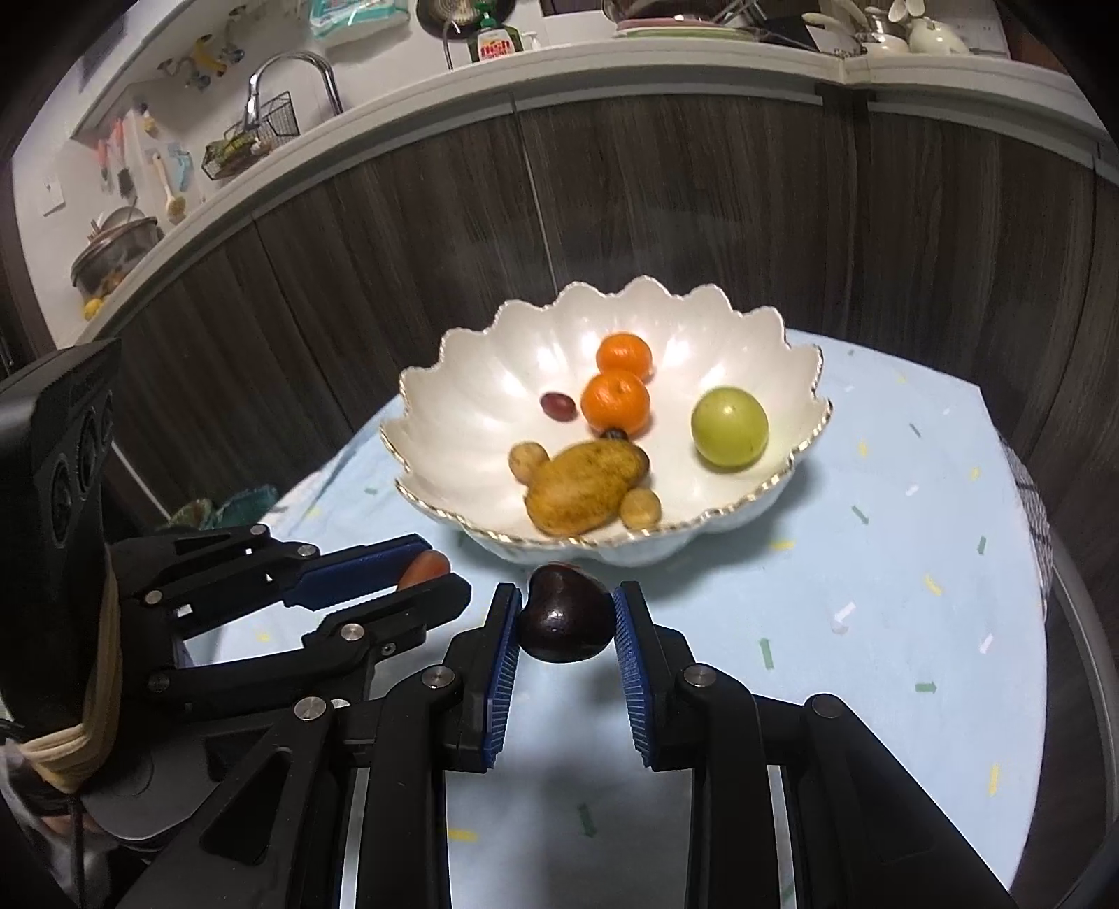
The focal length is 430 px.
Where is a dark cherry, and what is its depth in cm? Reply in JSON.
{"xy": [565, 623], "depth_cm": 10.6}
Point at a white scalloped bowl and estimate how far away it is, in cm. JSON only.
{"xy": [468, 408], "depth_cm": 32.8}
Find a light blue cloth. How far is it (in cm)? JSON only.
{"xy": [899, 519], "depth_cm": 20.7}
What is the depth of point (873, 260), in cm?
41.5
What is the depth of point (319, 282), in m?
0.497
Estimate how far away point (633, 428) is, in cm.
28.3
